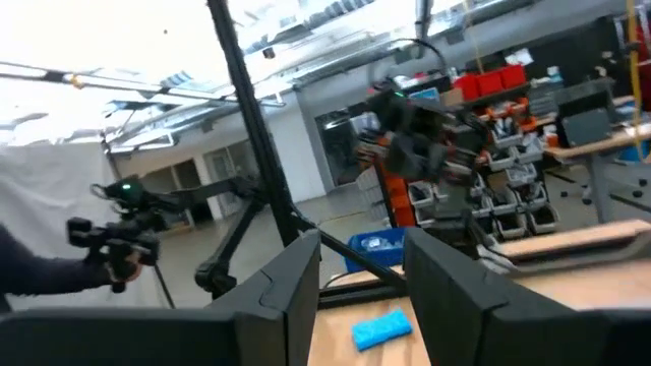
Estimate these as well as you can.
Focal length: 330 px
### Depth estimate for point (624, 25), please. (Unit: m) Round it.
3.7 m

### Depth estimate for point (343, 331), please. (Unit: m) Round it.
0.7 m

### Depth estimate for point (566, 130), please. (Unit: m) Round it.
2.0 m

